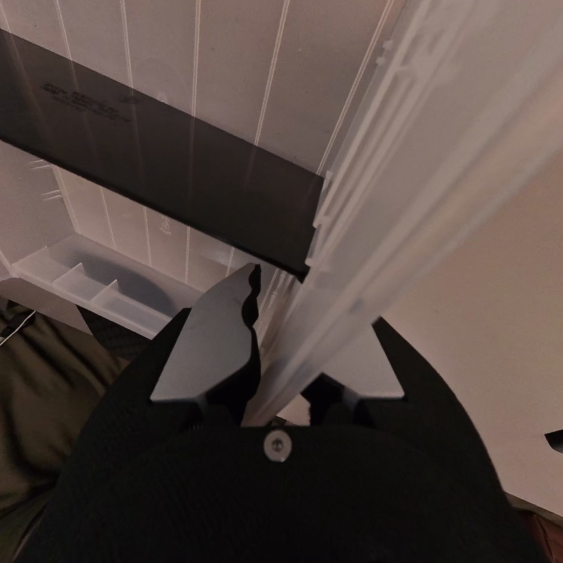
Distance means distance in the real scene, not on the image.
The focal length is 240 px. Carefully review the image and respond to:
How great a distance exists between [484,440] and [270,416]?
0.863 ft

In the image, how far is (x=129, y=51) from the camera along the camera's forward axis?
0.364ft

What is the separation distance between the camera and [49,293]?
0.312 meters

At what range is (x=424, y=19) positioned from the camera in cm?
6.7

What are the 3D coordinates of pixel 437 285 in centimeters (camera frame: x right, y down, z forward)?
(9.2, 0.2, 13.9)

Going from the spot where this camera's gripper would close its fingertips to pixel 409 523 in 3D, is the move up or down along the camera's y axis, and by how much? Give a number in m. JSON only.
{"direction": "down", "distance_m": 0.048}

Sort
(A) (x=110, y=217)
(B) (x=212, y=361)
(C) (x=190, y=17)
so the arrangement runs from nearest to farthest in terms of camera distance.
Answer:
(B) (x=212, y=361) < (C) (x=190, y=17) < (A) (x=110, y=217)

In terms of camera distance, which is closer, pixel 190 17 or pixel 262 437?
pixel 262 437

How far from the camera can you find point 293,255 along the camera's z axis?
0.068 m

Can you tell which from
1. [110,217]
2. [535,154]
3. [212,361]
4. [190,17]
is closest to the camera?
[535,154]

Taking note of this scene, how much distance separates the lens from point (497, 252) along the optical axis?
0.387 feet

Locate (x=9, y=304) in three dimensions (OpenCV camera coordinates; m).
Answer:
(-0.519, 0.043, 0.450)

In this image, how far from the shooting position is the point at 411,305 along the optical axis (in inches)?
6.04

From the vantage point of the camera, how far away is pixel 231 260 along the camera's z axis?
17.5cm

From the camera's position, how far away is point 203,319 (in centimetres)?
9.0

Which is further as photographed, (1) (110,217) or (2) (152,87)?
(1) (110,217)

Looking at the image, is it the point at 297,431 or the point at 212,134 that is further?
the point at 212,134

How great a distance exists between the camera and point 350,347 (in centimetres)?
7.7

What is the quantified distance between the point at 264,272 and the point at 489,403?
20.8 centimetres

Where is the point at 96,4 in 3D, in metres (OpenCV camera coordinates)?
(-0.081, -0.121, 0.103)

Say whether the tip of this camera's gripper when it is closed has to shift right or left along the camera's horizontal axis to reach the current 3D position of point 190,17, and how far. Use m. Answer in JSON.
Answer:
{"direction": "left", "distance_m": 0.036}

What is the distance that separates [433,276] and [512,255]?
34 mm

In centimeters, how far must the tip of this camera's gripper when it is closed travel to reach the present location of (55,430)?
44.6

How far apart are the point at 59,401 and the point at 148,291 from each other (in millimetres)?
336

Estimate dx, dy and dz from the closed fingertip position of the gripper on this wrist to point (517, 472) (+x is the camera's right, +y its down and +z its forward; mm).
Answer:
(278, 231, 132)

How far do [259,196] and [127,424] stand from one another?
0.077 m

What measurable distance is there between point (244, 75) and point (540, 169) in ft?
0.421
